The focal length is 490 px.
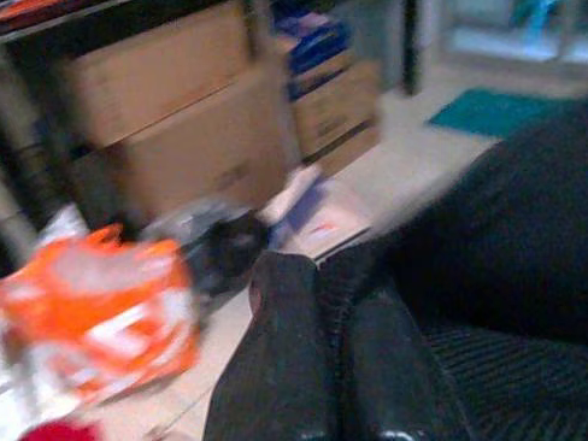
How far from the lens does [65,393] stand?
93.6 cm

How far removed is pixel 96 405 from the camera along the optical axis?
36.51 inches

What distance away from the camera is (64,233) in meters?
1.111

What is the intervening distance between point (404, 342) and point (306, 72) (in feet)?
4.059

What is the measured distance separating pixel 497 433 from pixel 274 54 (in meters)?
1.048

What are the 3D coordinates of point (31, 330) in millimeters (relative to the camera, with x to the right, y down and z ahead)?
(-454, 191, 833)

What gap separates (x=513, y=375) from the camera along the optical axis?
96mm

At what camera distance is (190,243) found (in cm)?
106.7

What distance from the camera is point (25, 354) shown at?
3.346 feet

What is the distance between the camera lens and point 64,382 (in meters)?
0.946

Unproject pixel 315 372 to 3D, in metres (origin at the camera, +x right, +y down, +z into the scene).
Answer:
(0.003, 0.019, 0.063)

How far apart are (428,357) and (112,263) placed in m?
0.878

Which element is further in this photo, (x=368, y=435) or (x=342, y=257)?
(x=342, y=257)

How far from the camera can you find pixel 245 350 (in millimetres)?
74

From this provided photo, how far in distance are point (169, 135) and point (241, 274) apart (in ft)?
1.105

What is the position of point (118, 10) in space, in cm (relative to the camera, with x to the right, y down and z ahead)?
(-33.0, -39.6, 91.9)

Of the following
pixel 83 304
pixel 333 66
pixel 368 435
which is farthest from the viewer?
pixel 333 66

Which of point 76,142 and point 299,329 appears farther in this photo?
point 76,142

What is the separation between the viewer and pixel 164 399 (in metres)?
0.923

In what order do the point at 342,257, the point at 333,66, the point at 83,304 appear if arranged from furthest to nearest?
the point at 333,66
the point at 83,304
the point at 342,257

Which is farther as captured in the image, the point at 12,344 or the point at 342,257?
the point at 12,344

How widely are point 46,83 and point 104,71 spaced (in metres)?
0.117

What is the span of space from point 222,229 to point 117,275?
302 millimetres
